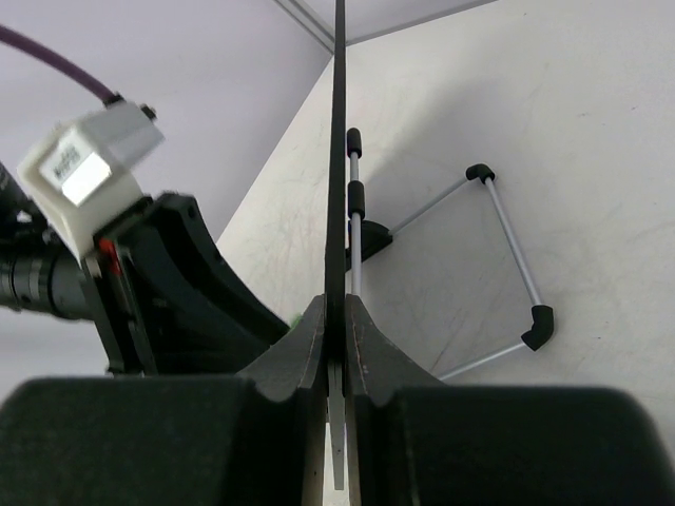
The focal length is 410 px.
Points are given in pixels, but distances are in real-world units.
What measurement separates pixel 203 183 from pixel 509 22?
0.589 m

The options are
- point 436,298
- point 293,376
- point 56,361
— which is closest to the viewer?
point 293,376

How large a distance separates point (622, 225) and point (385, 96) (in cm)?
37.0

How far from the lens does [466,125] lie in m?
0.374

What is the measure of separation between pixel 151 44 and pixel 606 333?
30.33 inches

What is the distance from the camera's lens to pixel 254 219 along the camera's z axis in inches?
27.33

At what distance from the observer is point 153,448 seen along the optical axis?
0.098ft

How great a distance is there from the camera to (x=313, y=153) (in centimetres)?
62.8

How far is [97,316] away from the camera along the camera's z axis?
0.714 feet

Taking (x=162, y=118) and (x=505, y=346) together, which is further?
(x=162, y=118)

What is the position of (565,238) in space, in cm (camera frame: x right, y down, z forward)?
(13.9, -1.2, 25.0)

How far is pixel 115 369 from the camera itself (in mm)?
237

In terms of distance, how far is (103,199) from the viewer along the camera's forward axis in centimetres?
20.7

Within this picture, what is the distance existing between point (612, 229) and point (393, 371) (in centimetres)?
21.2

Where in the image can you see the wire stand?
(538, 324)

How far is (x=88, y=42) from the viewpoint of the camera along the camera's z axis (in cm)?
65.2

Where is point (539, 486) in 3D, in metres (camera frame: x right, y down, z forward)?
(0.014, 0.016, 0.028)
